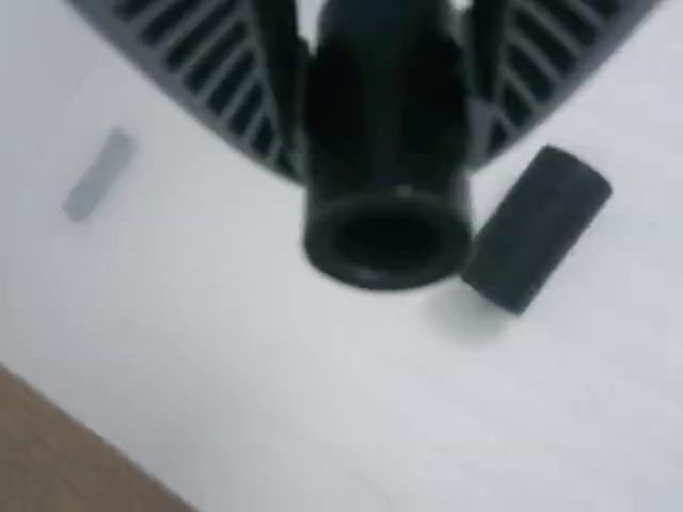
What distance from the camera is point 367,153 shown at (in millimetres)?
83

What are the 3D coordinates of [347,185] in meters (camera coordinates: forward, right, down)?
(0.082, 0.002, -0.011)

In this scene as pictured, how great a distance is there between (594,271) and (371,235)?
19.6cm

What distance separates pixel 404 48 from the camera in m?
0.09

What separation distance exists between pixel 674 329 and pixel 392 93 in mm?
236

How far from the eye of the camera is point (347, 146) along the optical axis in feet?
0.28

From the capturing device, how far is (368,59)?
90mm

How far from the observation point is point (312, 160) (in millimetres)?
91

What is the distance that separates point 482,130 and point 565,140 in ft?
0.57

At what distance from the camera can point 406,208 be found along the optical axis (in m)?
0.08

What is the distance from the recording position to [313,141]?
0.09 meters

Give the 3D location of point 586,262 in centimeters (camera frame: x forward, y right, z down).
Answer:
(24.4, 12.6, 0.7)

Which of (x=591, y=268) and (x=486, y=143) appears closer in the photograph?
(x=486, y=143)

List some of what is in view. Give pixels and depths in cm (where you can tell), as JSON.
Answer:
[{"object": "black sleeve", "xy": [386, 228], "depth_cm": 9.3}, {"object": "small grey strip", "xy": [99, 174]}]

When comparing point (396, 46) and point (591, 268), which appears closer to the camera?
point (396, 46)

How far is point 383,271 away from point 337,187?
1.9 cm

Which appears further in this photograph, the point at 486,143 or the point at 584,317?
the point at 584,317

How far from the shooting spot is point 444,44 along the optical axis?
0.09m
